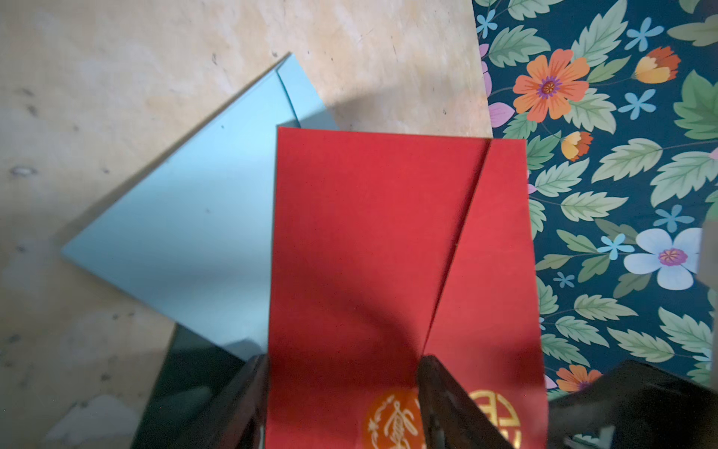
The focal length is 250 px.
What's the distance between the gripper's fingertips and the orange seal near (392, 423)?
~23 mm.

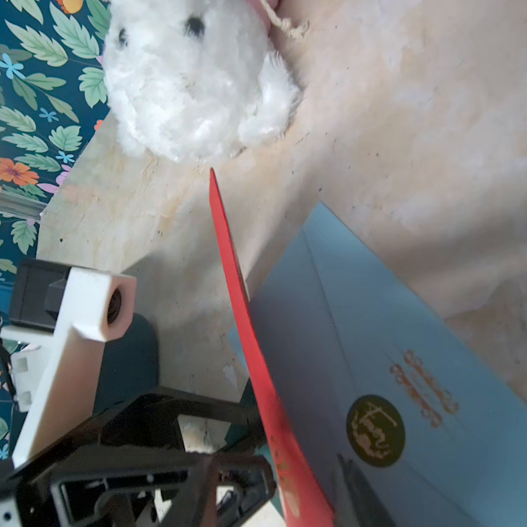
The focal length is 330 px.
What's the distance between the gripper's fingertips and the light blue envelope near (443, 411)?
~89 mm.

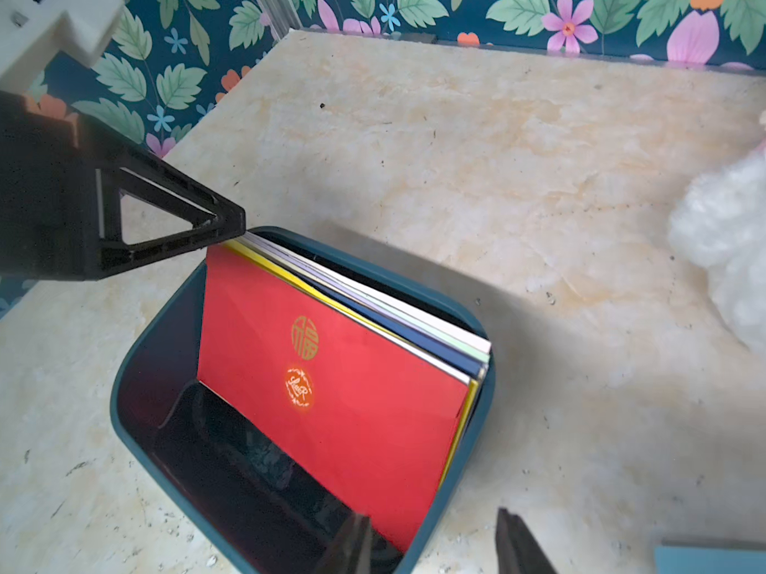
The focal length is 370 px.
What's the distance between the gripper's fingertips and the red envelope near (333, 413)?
~134 mm.

